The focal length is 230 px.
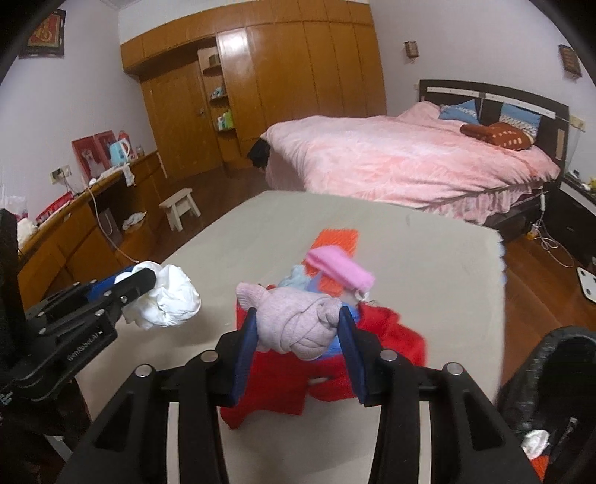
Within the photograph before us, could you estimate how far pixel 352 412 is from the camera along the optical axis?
0.162m

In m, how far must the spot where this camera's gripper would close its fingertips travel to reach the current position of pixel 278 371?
0.097

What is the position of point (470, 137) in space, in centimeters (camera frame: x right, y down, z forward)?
(115.9, -78.1, 106.0)

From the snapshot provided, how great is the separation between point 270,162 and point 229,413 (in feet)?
5.293

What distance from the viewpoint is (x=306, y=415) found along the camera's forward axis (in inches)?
6.59

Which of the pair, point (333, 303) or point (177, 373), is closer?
point (177, 373)

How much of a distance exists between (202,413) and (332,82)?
3.559 meters

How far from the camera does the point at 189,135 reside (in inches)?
114.67

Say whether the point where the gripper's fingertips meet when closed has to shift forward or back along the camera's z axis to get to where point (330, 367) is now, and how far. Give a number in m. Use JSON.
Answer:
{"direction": "forward", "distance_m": 0.041}

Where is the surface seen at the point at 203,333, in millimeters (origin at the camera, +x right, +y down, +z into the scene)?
(-120, 100, 260)

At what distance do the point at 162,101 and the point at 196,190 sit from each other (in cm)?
174.2

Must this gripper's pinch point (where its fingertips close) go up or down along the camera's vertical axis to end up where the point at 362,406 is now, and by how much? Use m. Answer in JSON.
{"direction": "down", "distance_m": 0.099}

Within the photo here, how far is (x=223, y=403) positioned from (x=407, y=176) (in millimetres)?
722

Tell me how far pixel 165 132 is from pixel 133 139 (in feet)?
2.202

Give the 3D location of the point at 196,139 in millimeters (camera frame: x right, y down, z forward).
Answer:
(-1587, -1787, 2980)

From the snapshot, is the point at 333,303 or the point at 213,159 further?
the point at 213,159

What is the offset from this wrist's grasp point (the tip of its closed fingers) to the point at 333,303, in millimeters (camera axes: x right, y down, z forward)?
(18, -10, -10)

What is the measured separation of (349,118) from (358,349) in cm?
204.7

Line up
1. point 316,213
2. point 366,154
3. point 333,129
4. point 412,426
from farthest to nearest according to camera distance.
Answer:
point 333,129, point 366,154, point 316,213, point 412,426

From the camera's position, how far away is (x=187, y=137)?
2.926 metres

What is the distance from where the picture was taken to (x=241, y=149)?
2828mm

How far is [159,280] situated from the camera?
6.67 inches

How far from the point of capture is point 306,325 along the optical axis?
116mm

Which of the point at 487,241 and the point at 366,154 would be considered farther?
the point at 366,154

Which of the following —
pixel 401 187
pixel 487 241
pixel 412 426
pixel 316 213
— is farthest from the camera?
pixel 401 187

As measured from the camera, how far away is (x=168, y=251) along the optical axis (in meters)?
1.482

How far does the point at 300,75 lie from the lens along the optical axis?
2403mm
